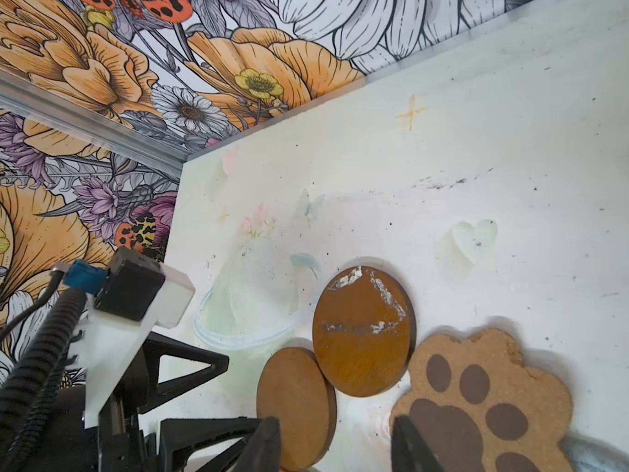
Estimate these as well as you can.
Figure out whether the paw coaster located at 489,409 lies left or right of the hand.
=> Confirmed: right.
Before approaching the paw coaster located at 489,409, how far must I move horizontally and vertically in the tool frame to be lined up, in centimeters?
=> The gripper should go 10.1 centimeters right and 9.2 centimeters down.
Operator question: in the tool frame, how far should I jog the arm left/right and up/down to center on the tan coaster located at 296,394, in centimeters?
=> The alignment correction needed for the tan coaster located at 296,394 in the gripper's frame is 4.2 centimeters left and 17.2 centimeters down.
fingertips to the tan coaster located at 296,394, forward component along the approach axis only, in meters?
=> Around 0.158 meters to go.
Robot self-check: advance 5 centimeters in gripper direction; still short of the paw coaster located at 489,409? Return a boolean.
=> true
